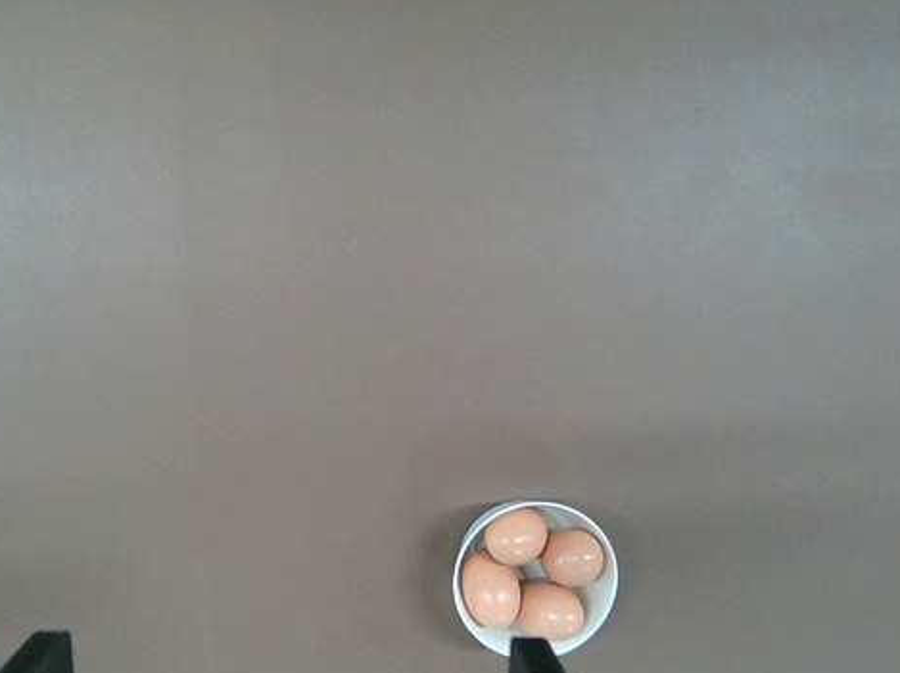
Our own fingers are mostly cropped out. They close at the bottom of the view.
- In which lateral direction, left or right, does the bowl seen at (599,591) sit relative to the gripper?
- Right.
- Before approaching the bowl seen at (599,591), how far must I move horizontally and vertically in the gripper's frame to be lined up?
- Right by 7.7 inches, then down by 5.2 inches.
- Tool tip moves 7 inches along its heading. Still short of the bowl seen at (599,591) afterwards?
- Yes.
